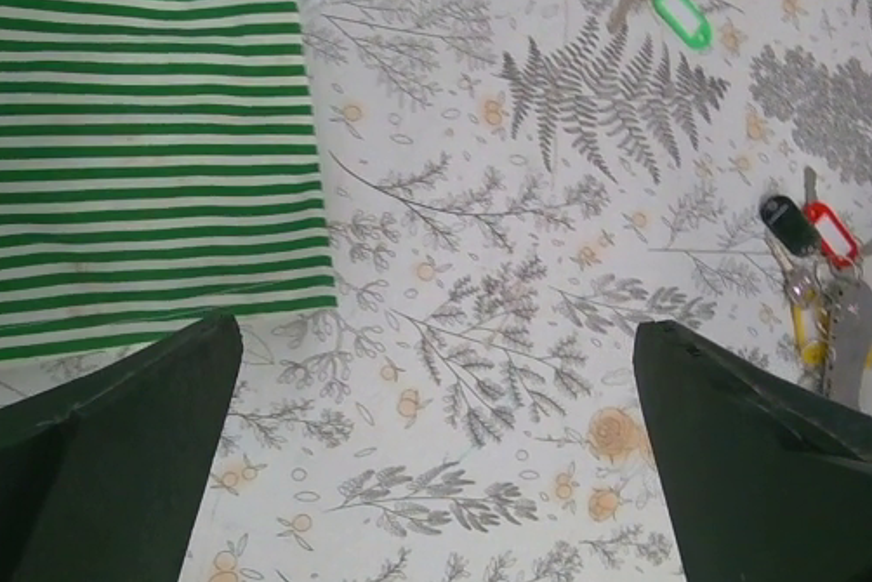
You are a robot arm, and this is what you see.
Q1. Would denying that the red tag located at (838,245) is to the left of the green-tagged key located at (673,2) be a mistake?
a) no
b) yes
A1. a

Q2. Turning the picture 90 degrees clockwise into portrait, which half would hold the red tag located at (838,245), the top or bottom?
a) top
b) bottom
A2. b

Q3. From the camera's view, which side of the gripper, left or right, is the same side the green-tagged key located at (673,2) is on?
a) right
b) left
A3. a

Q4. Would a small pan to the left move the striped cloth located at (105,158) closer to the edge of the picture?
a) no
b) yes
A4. a

